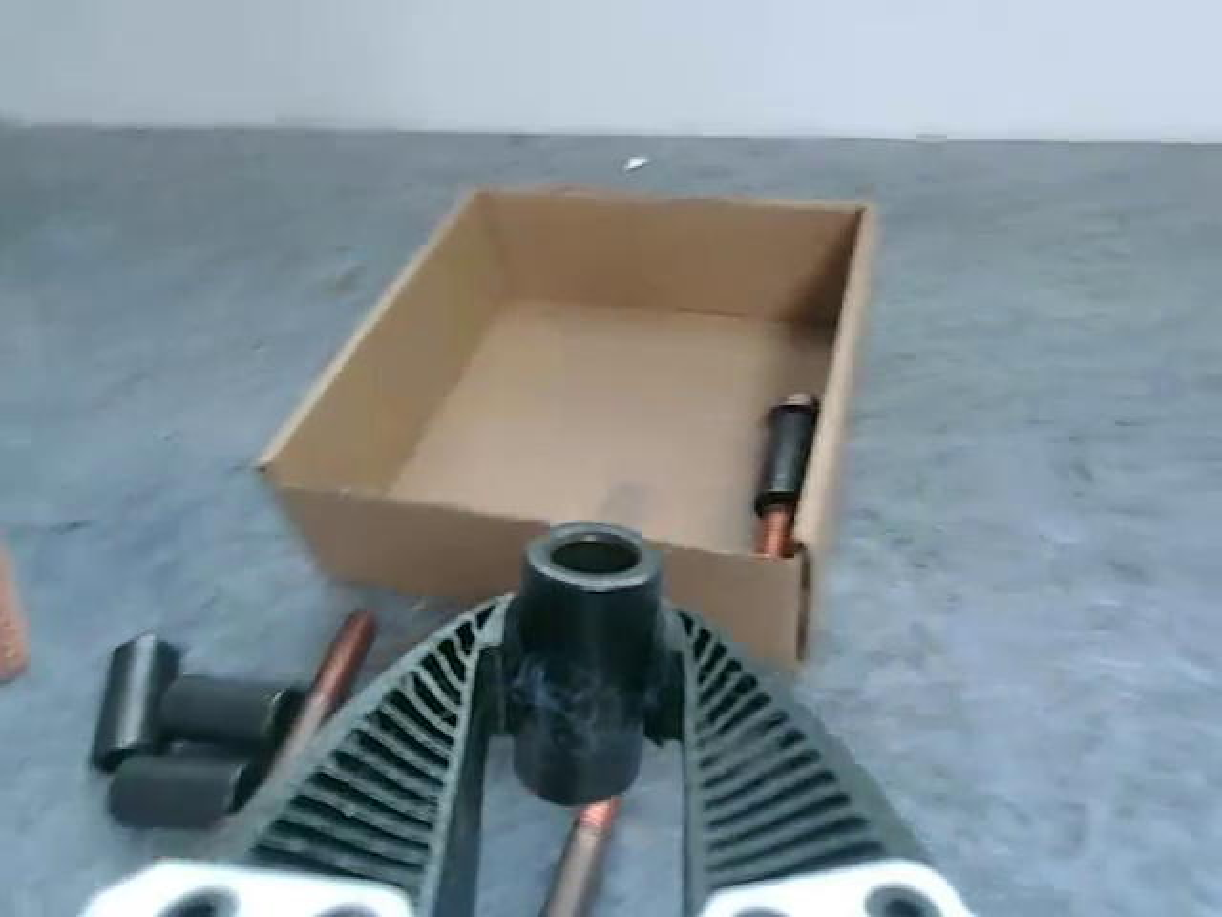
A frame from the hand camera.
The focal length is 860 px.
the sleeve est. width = 0.8 inches.
